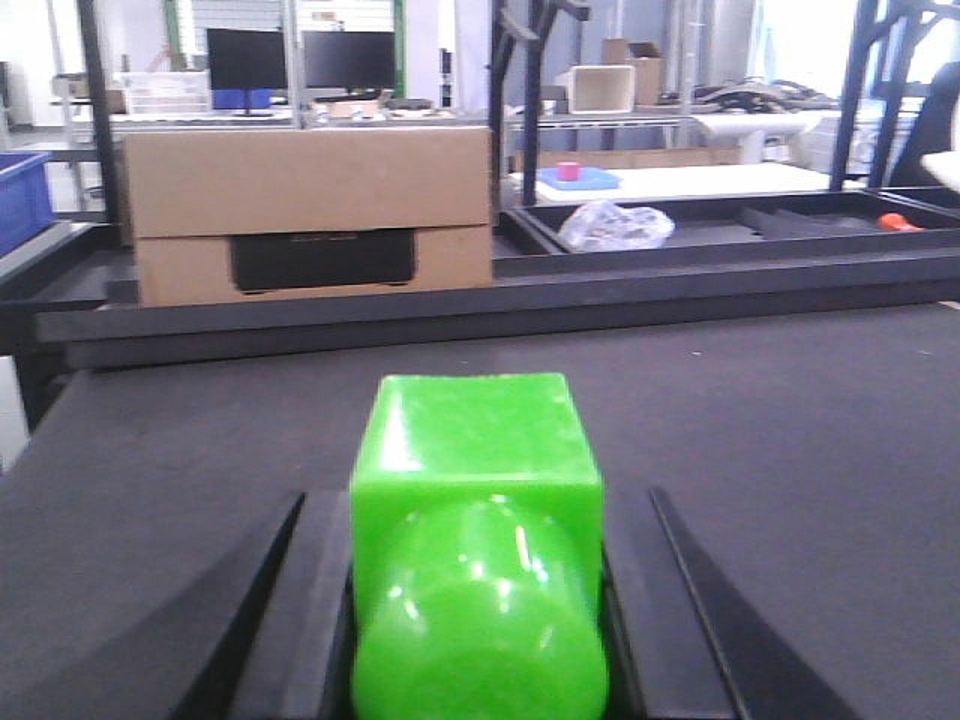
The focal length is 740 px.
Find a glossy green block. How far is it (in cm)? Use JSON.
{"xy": [471, 435], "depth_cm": 10.3}
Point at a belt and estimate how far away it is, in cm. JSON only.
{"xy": [780, 404], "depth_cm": 83.2}
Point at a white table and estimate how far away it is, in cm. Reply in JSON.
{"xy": [705, 180], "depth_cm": 239.6}
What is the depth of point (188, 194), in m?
0.896
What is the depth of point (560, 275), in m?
1.242
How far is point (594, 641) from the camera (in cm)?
8.4
